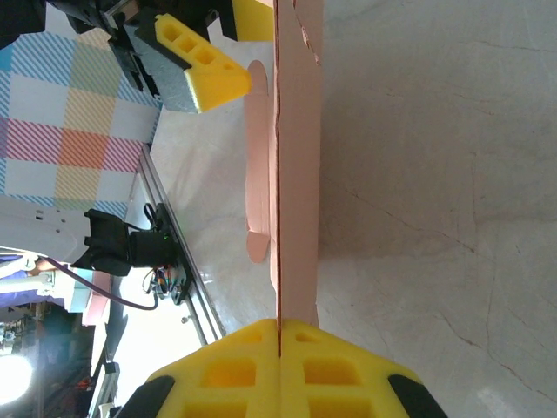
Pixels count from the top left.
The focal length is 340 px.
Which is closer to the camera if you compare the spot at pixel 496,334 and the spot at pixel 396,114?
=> The spot at pixel 496,334
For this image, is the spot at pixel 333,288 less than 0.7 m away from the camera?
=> Yes
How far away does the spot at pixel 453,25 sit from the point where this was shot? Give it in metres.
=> 0.219 m
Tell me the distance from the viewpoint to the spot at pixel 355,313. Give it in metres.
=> 0.268 m
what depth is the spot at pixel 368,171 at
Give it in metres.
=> 0.267 m
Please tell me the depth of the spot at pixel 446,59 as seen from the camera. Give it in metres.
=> 0.222 m
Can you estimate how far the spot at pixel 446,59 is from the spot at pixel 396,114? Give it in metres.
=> 0.046 m
